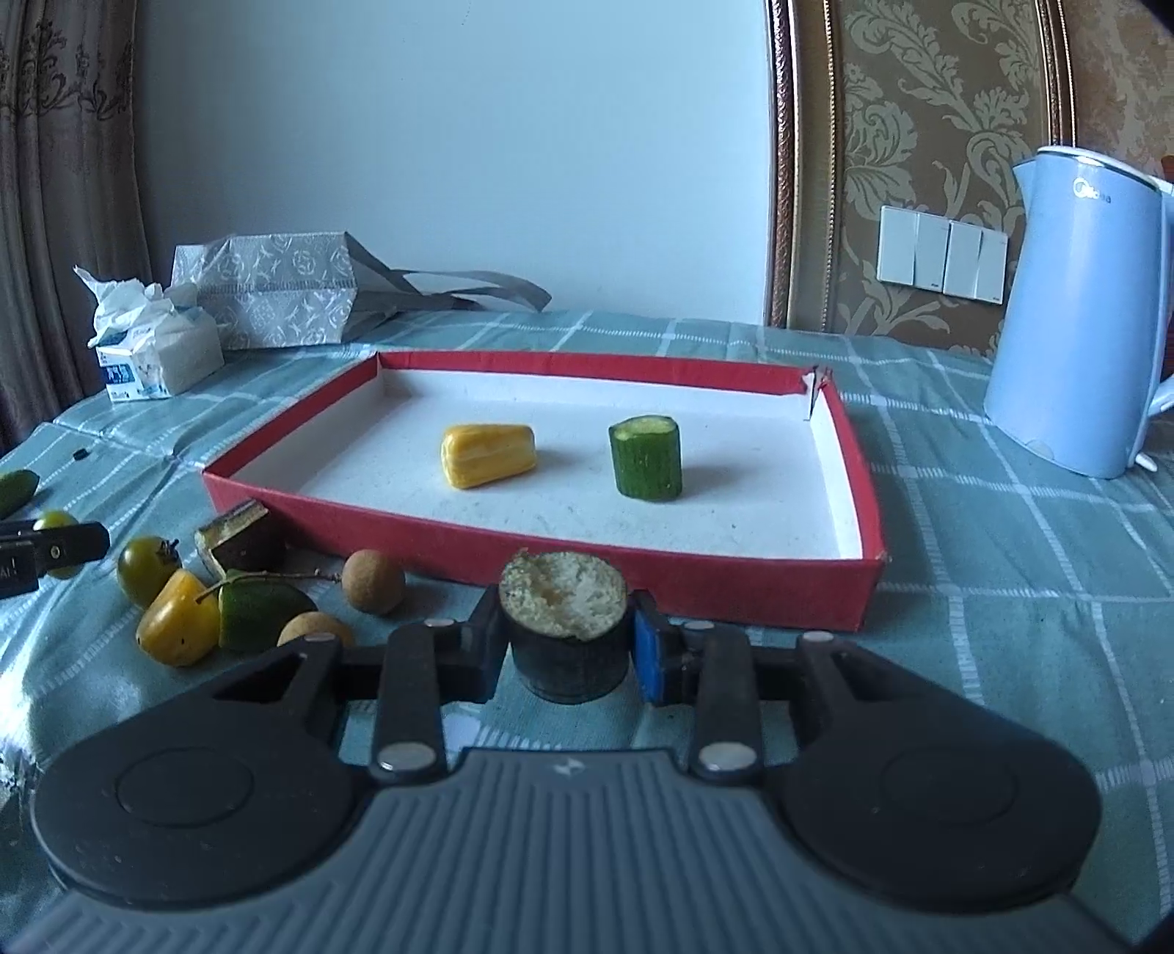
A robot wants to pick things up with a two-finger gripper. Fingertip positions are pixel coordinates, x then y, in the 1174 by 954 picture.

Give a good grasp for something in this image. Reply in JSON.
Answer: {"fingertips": [[587, 476], [701, 481]]}

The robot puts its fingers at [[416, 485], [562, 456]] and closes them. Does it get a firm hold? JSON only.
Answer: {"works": true}

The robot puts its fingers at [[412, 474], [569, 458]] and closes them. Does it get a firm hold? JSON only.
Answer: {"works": true}

